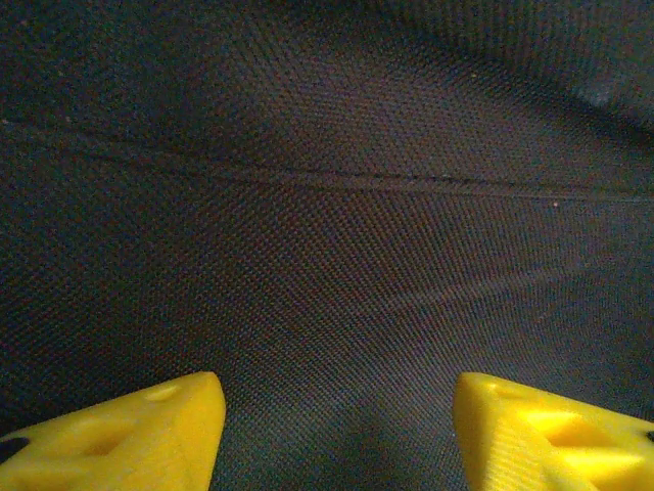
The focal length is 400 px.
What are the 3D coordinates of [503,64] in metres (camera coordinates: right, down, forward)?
(0.044, -0.045, 0.100)

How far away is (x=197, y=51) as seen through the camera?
0.256 ft

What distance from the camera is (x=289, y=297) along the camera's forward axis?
9.9 cm

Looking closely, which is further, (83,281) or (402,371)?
(402,371)

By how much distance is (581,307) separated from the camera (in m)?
0.148

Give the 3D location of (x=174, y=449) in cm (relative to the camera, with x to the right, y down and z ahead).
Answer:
(-2.7, 3.6, 7.1)

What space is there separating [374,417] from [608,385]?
0.111 metres

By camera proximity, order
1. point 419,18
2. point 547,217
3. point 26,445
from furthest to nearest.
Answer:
point 547,217 > point 419,18 > point 26,445

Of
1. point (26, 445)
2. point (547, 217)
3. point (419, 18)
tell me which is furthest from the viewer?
point (547, 217)

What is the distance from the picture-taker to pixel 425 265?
113 millimetres

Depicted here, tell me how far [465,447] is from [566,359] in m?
0.086

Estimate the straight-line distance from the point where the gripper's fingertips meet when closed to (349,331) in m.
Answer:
0.019

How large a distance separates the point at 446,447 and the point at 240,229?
0.102m

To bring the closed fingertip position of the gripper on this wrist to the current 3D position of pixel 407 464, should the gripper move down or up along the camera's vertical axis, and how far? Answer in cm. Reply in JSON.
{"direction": "down", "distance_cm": 3.5}

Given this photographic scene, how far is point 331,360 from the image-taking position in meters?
0.108

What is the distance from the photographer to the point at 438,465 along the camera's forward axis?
134 mm

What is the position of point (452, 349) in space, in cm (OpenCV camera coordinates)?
(3.9, 3.2, 12.5)

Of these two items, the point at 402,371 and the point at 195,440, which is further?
the point at 402,371

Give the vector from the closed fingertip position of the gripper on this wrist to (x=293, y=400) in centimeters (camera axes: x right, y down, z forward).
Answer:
(-1.0, 0.6, 1.2)

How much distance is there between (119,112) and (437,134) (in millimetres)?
72

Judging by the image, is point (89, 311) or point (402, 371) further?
point (402, 371)

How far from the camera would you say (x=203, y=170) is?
0.085 meters

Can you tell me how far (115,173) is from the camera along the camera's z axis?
0.081 metres

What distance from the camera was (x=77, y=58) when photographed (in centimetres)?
7.5

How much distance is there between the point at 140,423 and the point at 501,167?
0.107m

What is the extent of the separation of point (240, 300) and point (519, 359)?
102 mm

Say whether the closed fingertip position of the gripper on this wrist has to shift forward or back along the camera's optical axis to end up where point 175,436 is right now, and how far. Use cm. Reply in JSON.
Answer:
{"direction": "back", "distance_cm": 2.2}
